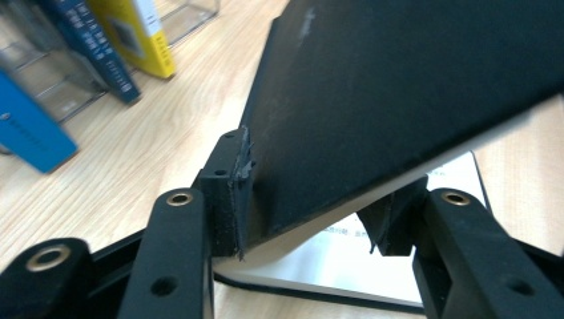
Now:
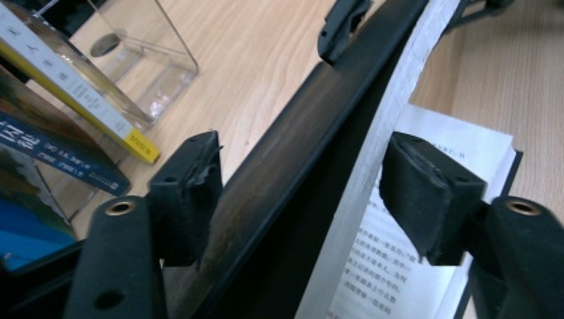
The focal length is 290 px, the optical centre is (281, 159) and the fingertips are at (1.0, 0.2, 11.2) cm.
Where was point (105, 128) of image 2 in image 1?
[137, 16]
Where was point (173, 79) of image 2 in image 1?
[190, 15]
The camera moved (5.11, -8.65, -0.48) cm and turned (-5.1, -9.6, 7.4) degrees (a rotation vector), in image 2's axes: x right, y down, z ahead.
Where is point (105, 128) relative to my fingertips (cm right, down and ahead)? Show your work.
Same point in image 1: (137, 16)
Lens distortion: small
With the camera's turn undone = (137, 16) rotated by (5.1, 9.6, -7.4) degrees = (171, 11)
Parallax in y = 11 - 128 = -117 px
Pixels from centre = 11 - 159 = -148 px
Depth = (focal length * move down - pixels from centre * move ahead) / parallax = (290 * (-8.65) - (-148) * (-0.48)) / (-117) = (-2508.5 - 71.04) / (-117) = -2579.54 / (-117) = 22.0 cm
Right of the camera ≈ -13.5 cm
Down from the camera ≈ -2.4 cm
From the fingertips = (right, down, depth) - fingertips = (-13.5, -2.4, 22.0) - (1.0, 0.2, 11.2) = (-14.5, -2.6, 10.8) cm
If I closed now, would that point be between the fingertips? no
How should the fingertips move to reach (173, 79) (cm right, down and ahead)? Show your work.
Same point in image 1: (190, 15)
Lens distortion: small
With the camera's turn undone = (190, 15) rotated by (5.1, 9.6, -7.4) degrees = (219, -1)
Parallax in y = -1 - 79 = -80 px
Pixels from centre = -1 - 159 = -160 px
Depth = (focal length * move down - pixels from centre * move ahead) / parallax = (290 * (-8.65) - (-160) * (-0.48)) / (-80) = (-2508.5 - 76.8) / (-80) = -2585.3 / (-80) = 32.3 cm
Right of the camera ≈ -12.2 cm
Down from the camera ≈ -9.1 cm
From the fingertips = (right, down, depth) - fingertips = (-12.2, -9.1, 32.3) - (1.0, 0.2, 11.2) = (-13.2, -9.3, 21.1) cm
If I closed now, would that point be between the fingertips? no
